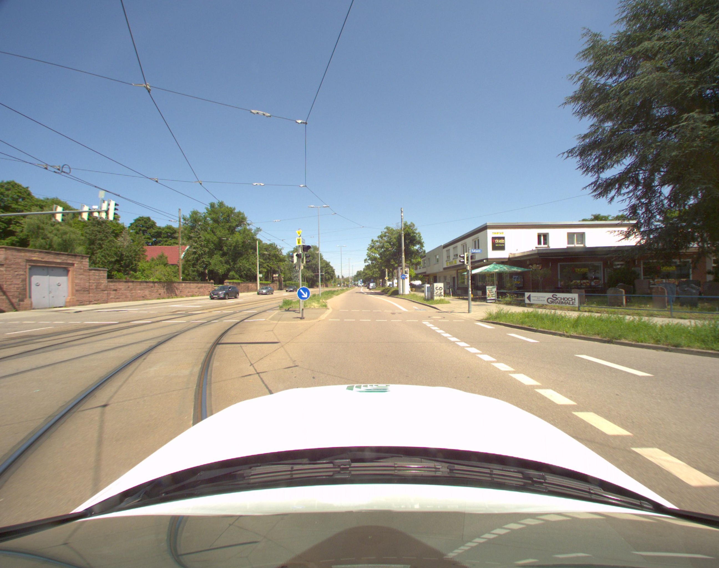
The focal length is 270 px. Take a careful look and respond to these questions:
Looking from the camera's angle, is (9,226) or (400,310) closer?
(400,310)

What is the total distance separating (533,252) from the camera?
71.6 ft

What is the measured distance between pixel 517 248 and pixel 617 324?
61.2 ft

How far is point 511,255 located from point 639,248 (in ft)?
28.9

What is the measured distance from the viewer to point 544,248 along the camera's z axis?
25.1 metres

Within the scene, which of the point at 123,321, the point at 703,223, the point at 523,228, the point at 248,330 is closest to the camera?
the point at 248,330

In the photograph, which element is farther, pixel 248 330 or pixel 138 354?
pixel 248 330

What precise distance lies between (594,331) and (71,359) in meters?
13.7

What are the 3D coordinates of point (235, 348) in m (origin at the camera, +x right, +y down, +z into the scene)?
(-3.25, 1.64, 6.74)

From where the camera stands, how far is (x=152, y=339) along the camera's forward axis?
330 inches

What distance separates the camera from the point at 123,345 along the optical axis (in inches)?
296

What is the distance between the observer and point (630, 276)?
1708 centimetres

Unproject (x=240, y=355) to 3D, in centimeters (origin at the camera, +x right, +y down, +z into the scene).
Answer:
(-280, 162, 608)

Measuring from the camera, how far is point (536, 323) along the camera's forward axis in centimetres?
965

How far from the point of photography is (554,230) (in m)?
25.2

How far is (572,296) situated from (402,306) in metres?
9.94

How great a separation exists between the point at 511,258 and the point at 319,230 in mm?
19613

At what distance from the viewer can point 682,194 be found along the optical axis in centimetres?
1267

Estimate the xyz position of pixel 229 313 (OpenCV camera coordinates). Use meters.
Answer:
(-8.14, 1.85, 16.27)

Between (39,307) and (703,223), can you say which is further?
(39,307)

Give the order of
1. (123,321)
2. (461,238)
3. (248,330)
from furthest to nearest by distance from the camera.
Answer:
(461,238), (123,321), (248,330)

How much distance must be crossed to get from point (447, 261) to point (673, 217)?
21.6 m

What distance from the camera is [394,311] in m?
16.4
